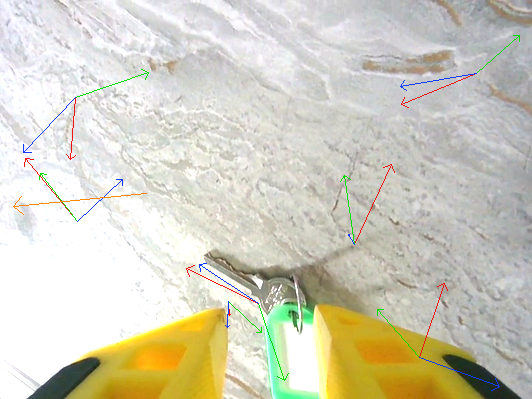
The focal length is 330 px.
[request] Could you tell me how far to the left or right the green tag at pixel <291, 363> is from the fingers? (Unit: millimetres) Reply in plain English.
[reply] The TCP must translate sideways to align with the green tag at pixel <291, 363>, by 8 mm to the right.
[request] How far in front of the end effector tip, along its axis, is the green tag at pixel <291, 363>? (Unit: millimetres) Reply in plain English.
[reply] The fingertips would draw level with the green tag at pixel <291, 363> after a forward move of 14 mm.
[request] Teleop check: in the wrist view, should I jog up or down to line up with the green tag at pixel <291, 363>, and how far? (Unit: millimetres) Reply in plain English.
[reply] From the hand camera's perspective, the green tag at pixel <291, 363> is offset from the gripper centerline by 35 mm down.
